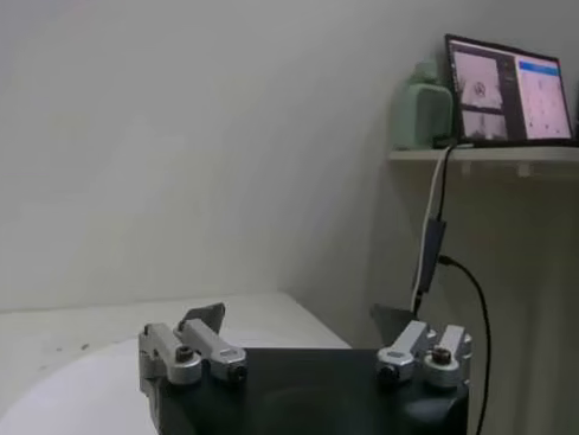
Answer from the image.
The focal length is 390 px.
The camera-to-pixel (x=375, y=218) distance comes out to 84.2 centimeters.
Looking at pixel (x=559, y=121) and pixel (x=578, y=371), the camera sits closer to pixel (x=559, y=121).
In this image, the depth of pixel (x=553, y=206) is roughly 107.7 centimeters.
